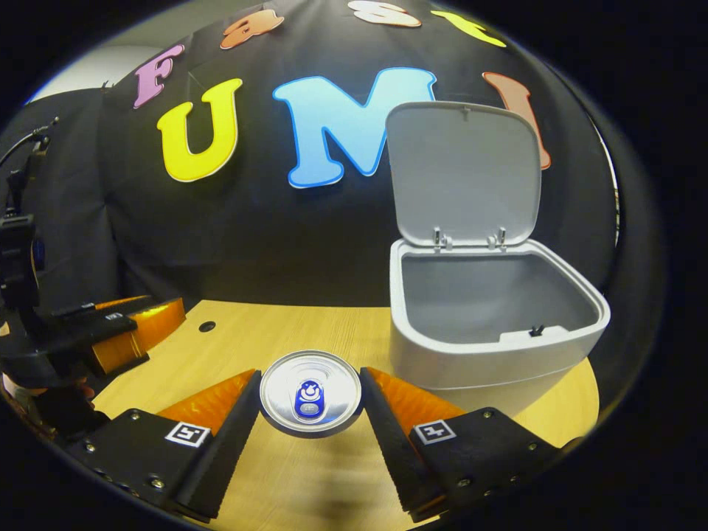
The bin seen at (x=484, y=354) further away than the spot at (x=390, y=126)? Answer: Nope
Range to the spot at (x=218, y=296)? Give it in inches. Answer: 24.9 inches
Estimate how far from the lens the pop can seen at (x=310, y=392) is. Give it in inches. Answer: 4.4 inches
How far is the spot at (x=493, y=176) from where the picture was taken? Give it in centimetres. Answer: 22.2 centimetres
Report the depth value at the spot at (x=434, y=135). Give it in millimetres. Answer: 206 millimetres
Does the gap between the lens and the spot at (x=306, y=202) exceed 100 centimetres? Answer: Nope
